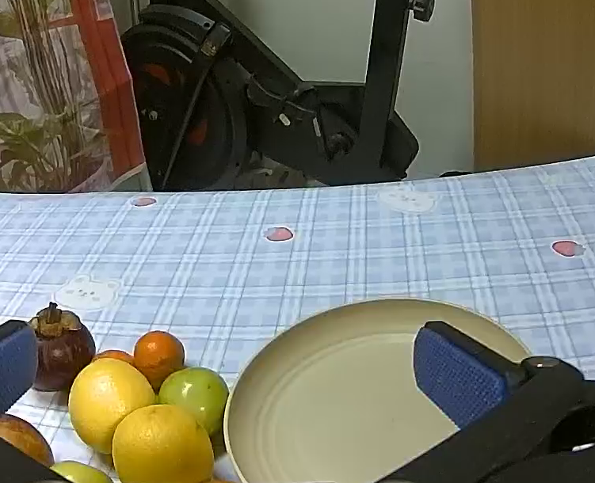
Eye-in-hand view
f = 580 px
> What is the distance between the camera and the blue checked tablecloth at <385, 244>?
Roughly 21.0 in.
> The point at <319, 461> is how far from the camera?
The camera is 13.3 in from the point at <319, 461>.
> Camera-to-dark mangosteen at <61, 345> range?
I'd say 15.2 in.
> What distance separates the empty beige plate at <329, 409> from the camera?
Maybe 14.6 in.
> the point at <284, 7> further from lens than the small tangerine at <158, 351>
Write 1 for yes and 0 for no.
1
> What distance is the lemon at <110, 401> from the camera at?
Its depth is about 13.0 in.
> Judging from the image, how far is the green fruit at <196, 392> from the orange at <162, 443>?
2.3 in
